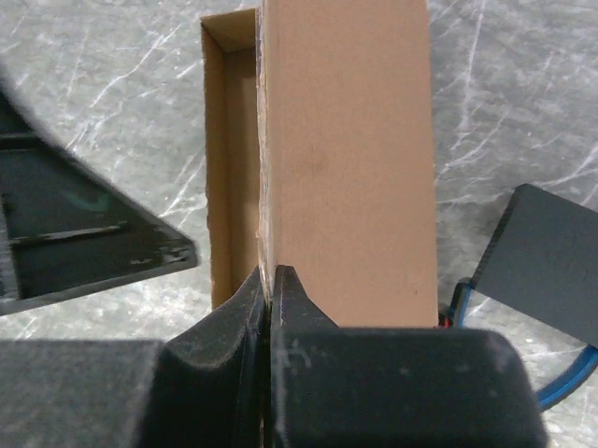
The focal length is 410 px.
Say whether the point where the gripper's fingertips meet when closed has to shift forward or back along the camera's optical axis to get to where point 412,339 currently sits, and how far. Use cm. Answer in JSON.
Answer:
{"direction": "back", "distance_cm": 11.5}

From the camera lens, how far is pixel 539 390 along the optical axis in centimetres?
34.8

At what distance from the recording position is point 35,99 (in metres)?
0.448

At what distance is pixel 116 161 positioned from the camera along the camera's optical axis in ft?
1.405

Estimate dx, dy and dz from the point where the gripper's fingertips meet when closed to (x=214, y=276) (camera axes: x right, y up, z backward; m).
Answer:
(-0.066, -0.028, -0.206)

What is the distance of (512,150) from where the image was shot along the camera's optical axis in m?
0.363

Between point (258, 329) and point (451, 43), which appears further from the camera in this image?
point (451, 43)

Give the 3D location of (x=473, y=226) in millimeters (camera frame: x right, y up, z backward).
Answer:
(156, -2, -367)

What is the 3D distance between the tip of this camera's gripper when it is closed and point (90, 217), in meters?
0.085

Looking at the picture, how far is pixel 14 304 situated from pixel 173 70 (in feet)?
1.113

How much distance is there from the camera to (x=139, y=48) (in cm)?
42.7

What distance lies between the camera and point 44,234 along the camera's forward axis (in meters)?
0.157

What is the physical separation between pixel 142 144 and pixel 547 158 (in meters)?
0.390

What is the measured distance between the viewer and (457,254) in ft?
1.207

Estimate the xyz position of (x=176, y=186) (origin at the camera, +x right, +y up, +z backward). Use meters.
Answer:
(-0.127, 0.039, -0.416)

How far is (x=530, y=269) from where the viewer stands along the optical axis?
1.100 ft

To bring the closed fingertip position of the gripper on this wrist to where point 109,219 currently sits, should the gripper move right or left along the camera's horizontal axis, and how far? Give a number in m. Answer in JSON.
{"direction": "left", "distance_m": 0.074}

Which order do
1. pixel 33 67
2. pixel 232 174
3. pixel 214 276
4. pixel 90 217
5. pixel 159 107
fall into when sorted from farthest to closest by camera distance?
pixel 33 67 → pixel 159 107 → pixel 232 174 → pixel 214 276 → pixel 90 217

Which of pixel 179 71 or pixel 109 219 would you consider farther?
pixel 179 71

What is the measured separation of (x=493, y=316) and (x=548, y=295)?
4.8 centimetres

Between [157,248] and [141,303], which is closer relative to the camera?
[157,248]

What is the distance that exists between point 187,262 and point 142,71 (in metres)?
0.317

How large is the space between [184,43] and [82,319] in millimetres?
314

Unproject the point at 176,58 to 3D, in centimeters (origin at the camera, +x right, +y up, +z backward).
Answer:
(-12.9, 17.4, -42.0)

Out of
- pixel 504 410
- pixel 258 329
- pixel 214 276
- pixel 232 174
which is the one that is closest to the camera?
pixel 504 410

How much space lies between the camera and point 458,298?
0.356 m

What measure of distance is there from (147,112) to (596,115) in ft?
1.396
